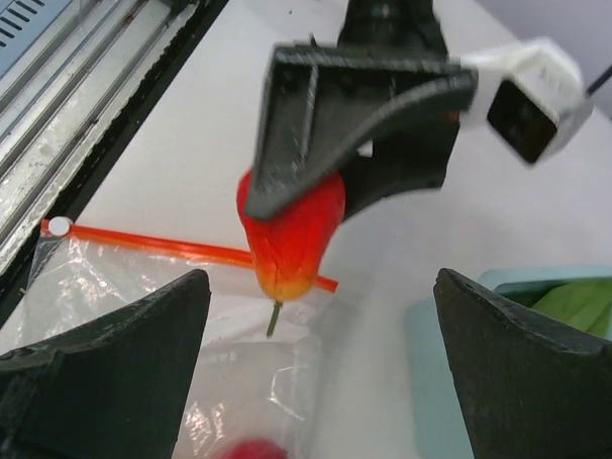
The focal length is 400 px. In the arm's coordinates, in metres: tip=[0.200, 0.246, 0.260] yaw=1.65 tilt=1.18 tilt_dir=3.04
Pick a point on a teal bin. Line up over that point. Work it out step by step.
Teal bin: pixel (442, 439)
Spot straight below the gripper: (275, 294)
Error right in the picture: about 0.211 m
Error up in the picture: about -0.120 m
Picture right, in the arm's axes = (cos(yaw), sin(yaw)) = (cos(1.65), sin(1.65)) = (-0.079, 0.997)
Picture up, in the arm's axes = (-sin(yaw), cos(yaw)) = (-0.997, -0.079)
Move = error right * picture right + error up * picture up = 0.211 * (-0.079, 0.997) + (-0.120) * (-0.997, -0.079) = (0.103, 0.220) m
New position = tip + move = (0.200, 0.246) + (0.103, 0.220) = (0.303, 0.466) m
Length of the move = sqrt(0.103^2 + 0.220^2) = 0.243 m
Lined up already (within 0.02 m)? 0.243 >= 0.02, so no
